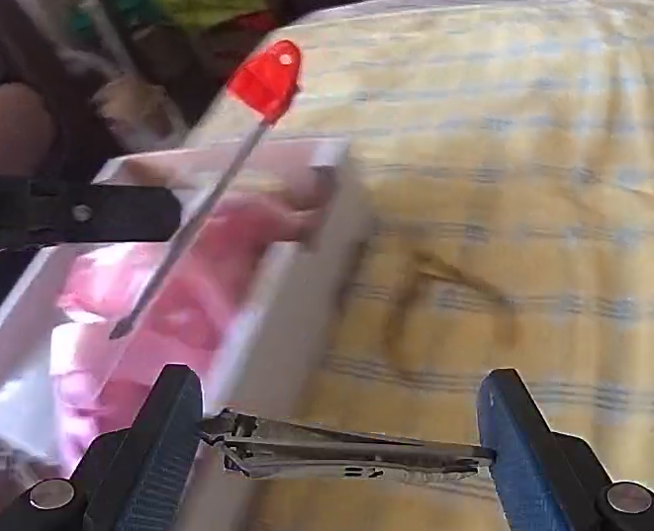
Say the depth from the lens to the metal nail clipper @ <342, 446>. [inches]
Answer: 4.6 in
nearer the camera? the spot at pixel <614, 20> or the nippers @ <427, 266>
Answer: the nippers @ <427, 266>
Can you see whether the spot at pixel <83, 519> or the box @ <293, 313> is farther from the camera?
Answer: the box @ <293, 313>
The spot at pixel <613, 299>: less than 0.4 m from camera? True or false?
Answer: true
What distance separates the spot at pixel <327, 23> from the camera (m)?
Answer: 0.578 m
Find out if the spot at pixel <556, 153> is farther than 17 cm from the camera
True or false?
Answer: true
